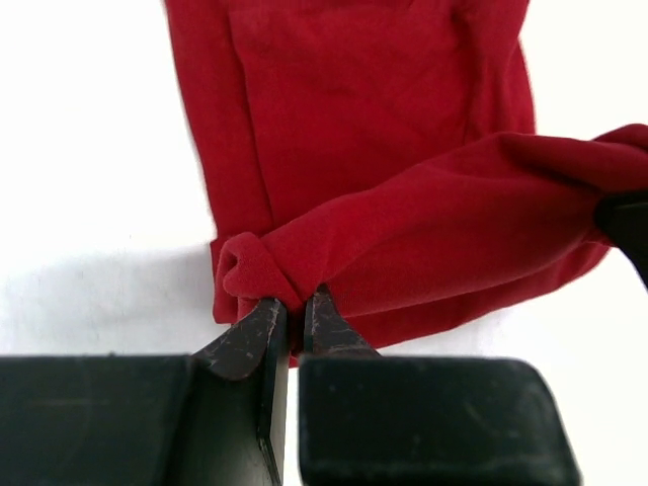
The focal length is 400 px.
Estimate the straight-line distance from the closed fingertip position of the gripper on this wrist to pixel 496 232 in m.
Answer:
0.09

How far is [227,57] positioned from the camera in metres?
0.24

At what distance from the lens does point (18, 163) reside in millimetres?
222

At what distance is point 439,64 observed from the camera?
0.891 feet

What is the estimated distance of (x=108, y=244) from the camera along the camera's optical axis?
0.23 meters

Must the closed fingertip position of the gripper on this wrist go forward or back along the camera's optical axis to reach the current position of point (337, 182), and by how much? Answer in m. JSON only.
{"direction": "forward", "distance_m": 0.105}

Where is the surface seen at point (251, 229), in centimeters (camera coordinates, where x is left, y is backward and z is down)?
(3.9, -24.1, -1.1)

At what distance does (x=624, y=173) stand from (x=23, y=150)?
0.30 m

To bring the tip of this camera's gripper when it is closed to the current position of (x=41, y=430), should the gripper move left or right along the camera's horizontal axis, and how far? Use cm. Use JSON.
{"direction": "left", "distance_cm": 1.6}

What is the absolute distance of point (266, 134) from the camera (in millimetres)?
247

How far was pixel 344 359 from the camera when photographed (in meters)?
0.04

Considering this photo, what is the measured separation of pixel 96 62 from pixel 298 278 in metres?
0.20

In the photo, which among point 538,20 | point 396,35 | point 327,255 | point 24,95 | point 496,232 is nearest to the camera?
point 327,255

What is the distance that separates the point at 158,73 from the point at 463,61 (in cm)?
20.3

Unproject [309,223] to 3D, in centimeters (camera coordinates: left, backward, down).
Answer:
(0.3, -14.3, -0.8)

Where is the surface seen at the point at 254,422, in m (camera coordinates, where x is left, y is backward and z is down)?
(0.010, -0.062, 0.027)

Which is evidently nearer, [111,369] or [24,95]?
[111,369]

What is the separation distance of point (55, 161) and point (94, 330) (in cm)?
10.0

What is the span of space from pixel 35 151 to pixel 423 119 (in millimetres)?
239

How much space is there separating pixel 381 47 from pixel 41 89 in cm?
20.7

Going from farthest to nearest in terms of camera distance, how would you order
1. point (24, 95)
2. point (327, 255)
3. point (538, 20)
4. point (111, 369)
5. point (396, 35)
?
1. point (538, 20)
2. point (396, 35)
3. point (24, 95)
4. point (327, 255)
5. point (111, 369)

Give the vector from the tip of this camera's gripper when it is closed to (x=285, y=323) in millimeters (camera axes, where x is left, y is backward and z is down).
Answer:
(3, 43, 4)

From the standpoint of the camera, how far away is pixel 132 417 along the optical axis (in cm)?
3.2

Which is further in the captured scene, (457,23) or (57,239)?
(457,23)

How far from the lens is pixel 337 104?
0.839 feet

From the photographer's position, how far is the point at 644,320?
33.1 cm
